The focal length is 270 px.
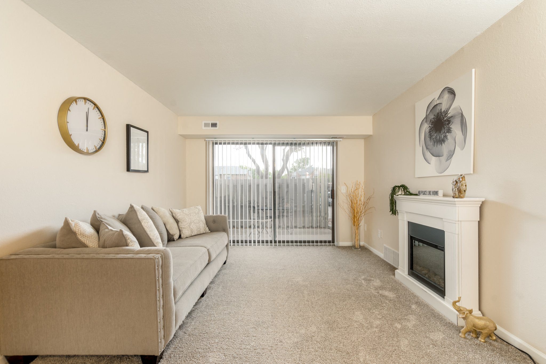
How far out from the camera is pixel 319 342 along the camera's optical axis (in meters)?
2.07

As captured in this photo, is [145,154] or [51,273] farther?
[145,154]

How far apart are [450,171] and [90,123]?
3508 millimetres

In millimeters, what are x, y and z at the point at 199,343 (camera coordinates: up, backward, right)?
(-1221, -2066, -558)

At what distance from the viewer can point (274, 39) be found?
2.39m

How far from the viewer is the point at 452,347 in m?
2.02

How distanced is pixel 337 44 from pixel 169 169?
10.8 ft

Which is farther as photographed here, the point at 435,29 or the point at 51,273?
the point at 435,29

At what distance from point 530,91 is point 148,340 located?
3079 millimetres

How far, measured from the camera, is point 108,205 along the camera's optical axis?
2883 millimetres

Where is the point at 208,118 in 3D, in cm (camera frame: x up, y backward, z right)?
(117, -509, -120)

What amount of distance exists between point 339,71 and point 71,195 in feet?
9.56

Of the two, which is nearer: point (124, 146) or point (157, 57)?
point (157, 57)

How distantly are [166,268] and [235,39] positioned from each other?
1947 millimetres

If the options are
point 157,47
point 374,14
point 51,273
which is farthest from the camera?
point 157,47

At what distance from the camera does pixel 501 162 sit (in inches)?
84.5

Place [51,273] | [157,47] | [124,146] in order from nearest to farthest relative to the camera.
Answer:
[51,273]
[157,47]
[124,146]

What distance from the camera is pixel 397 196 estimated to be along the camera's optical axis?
3.43 m

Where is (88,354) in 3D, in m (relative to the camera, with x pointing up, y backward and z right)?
(-1.11, -1.77, -1.19)

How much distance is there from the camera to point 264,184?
5.50 meters

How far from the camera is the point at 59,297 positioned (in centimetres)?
174

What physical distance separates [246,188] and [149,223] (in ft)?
9.65

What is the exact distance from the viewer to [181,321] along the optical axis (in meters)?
2.11
